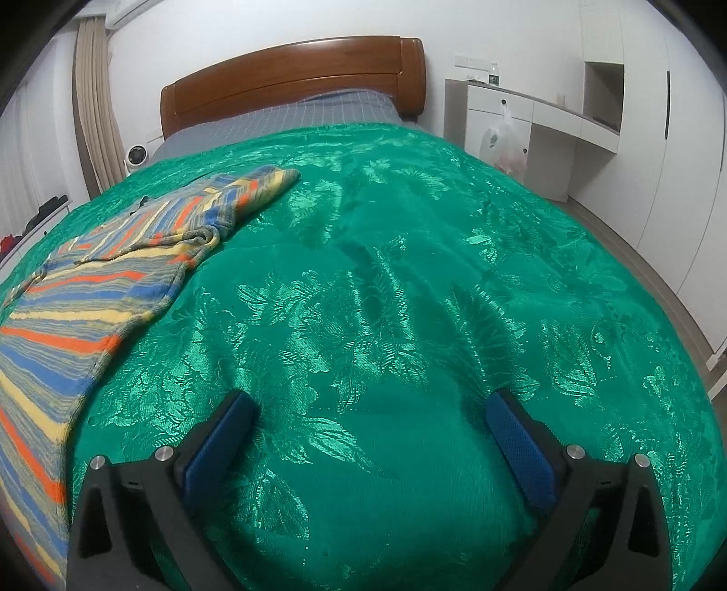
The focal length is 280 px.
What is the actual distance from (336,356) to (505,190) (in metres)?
0.246

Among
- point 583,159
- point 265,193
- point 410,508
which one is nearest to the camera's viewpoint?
point 410,508

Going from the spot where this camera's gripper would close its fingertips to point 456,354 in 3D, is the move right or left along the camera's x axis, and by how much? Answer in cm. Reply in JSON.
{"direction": "right", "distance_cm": 3.6}

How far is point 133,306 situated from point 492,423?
0.647 feet

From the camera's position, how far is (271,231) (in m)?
0.201

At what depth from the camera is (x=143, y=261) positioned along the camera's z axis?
0.539 feet

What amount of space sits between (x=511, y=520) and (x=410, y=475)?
0.039 metres

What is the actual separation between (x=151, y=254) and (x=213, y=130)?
1.572 m

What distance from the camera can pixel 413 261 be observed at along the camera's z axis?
0.496 feet

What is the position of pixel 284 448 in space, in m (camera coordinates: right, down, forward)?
(-0.029, 0.049, 0.087)

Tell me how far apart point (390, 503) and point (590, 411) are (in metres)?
0.082

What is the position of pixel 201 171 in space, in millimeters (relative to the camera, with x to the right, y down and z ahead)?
(-339, -286, 446)

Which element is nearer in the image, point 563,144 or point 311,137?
point 311,137

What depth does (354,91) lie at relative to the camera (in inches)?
49.54

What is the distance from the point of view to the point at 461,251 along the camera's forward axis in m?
0.155

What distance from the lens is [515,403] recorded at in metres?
0.081

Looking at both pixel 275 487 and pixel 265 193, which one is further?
pixel 265 193

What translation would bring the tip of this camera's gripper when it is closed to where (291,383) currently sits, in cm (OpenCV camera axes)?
(-3.2, -0.7, -2.3)

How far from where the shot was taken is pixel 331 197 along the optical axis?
0.244m

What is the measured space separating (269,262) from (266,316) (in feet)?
0.158

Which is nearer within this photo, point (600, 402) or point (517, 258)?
point (600, 402)

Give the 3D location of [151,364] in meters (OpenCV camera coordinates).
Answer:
(-0.106, 0.026, 0.105)

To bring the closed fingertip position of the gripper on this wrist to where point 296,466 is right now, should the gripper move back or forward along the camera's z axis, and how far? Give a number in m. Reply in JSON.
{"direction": "back", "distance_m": 0.047}

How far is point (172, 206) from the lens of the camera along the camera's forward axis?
0.842 ft

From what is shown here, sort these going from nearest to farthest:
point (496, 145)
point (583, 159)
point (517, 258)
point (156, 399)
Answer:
point (156, 399) → point (517, 258) → point (496, 145) → point (583, 159)

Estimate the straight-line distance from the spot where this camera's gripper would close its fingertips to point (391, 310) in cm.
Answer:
3.8

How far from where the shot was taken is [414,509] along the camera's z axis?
0.069 metres
